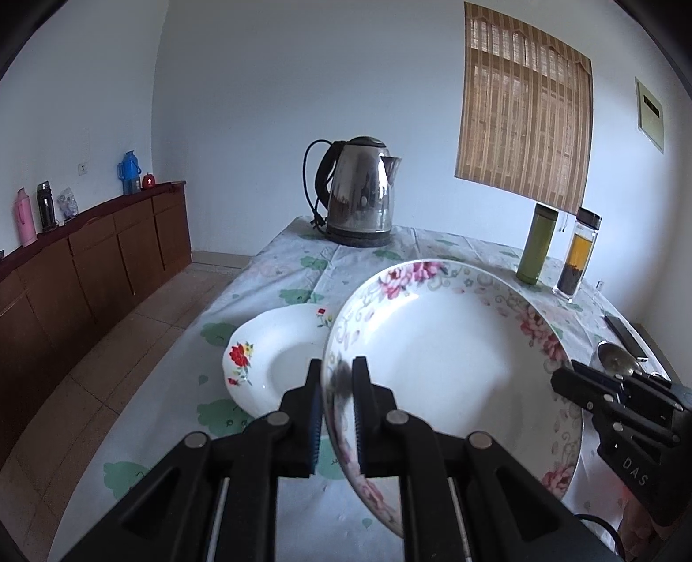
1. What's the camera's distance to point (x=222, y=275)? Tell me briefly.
209.1 centimetres.
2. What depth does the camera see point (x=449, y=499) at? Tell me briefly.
Roughly 4.2 centimetres from the viewpoint.
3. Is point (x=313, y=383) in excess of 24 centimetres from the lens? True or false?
False.
